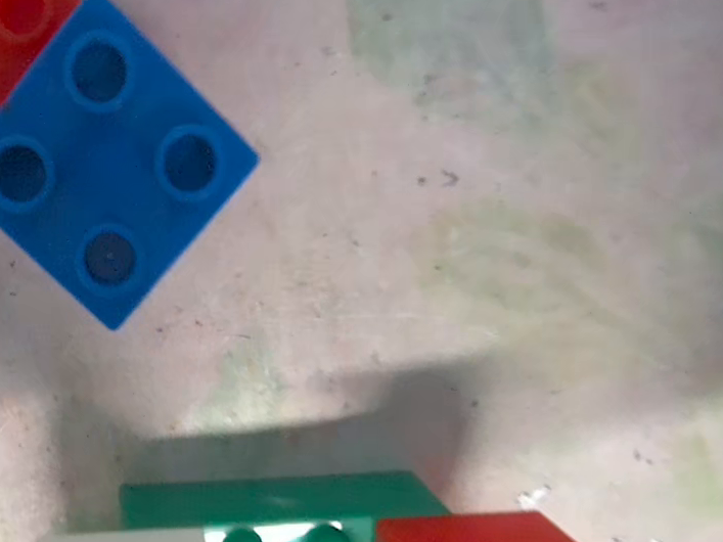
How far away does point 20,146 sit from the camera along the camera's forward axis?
0.084 metres

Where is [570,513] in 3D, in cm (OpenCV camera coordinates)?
(4.2, 5.0, 17.0)

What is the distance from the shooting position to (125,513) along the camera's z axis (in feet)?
0.410

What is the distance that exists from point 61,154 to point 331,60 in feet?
0.206

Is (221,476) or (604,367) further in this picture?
(604,367)

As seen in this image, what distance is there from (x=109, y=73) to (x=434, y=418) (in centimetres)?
9.8

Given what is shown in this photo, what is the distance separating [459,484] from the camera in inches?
6.30

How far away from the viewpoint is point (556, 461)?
0.166 m

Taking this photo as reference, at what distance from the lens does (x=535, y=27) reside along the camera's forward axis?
148mm

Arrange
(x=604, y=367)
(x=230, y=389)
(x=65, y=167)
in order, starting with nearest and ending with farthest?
(x=65, y=167) → (x=230, y=389) → (x=604, y=367)

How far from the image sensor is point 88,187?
89 mm

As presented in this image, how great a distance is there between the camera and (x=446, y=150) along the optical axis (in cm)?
14.6

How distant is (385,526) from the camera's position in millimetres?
131

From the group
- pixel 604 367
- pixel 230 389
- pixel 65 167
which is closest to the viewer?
pixel 65 167

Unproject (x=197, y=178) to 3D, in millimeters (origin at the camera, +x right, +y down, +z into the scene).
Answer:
(-23, -12, 94)

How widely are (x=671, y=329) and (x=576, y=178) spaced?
0.122 feet

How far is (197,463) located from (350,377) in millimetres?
36

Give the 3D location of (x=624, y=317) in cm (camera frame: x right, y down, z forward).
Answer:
(4.9, 1.0, 16.5)

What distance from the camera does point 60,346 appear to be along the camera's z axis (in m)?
0.126

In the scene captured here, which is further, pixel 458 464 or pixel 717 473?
pixel 717 473

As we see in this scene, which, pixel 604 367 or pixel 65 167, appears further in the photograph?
pixel 604 367

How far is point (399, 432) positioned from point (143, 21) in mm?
93
